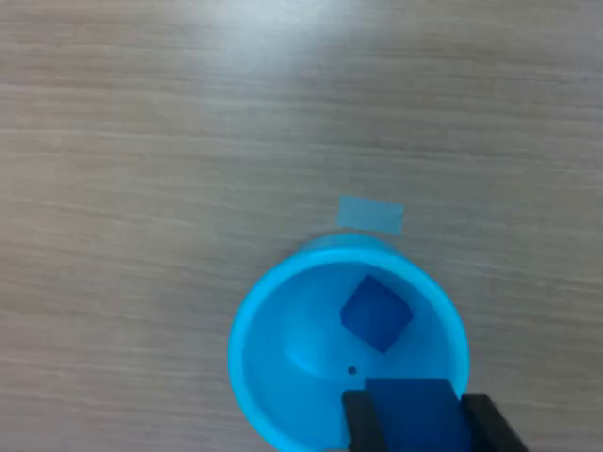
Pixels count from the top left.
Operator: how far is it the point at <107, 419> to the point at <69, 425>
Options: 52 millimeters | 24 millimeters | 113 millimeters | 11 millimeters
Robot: 24 millimeters
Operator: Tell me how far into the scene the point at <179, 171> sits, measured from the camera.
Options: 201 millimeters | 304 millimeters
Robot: 304 millimeters
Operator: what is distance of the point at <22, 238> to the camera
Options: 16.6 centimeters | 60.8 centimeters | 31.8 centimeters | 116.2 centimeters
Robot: 31.8 centimeters
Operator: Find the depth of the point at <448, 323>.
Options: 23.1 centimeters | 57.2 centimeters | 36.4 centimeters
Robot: 23.1 centimeters
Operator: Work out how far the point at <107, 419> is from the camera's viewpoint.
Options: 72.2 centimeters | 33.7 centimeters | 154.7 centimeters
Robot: 33.7 centimeters
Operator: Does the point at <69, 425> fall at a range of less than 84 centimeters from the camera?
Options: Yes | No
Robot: Yes
